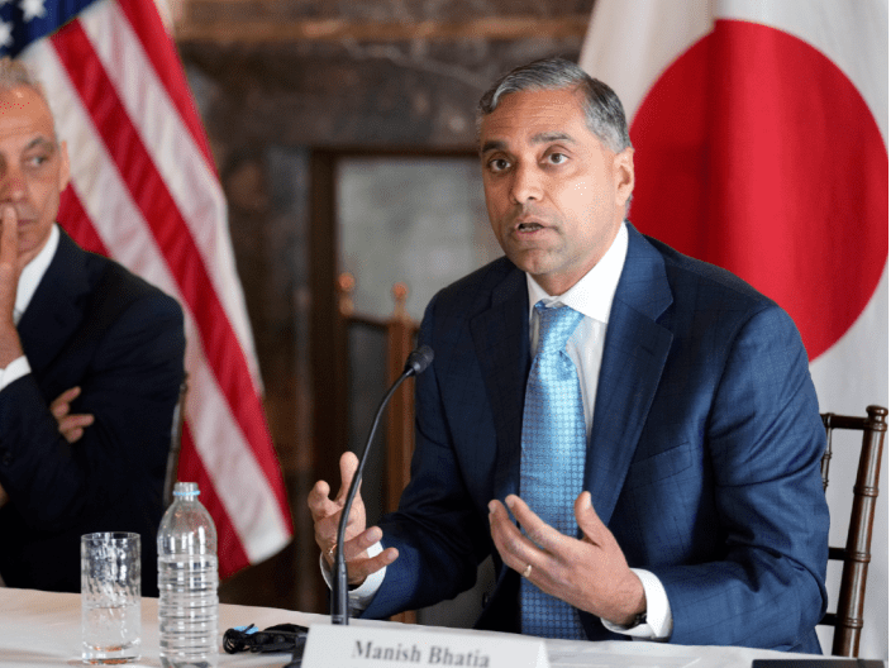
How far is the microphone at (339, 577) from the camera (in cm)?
554.3
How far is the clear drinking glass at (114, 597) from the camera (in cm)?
561.7
